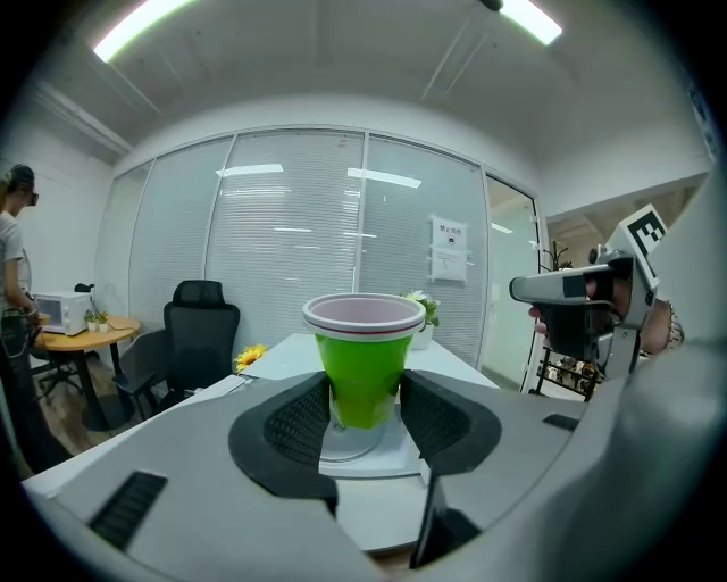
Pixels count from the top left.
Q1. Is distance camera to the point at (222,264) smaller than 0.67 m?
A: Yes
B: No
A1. B

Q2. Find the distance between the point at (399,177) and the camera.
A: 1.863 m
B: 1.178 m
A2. B

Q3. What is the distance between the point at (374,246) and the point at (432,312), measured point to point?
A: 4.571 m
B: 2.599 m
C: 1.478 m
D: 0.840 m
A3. D

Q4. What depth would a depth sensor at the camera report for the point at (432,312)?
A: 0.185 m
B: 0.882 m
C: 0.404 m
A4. C

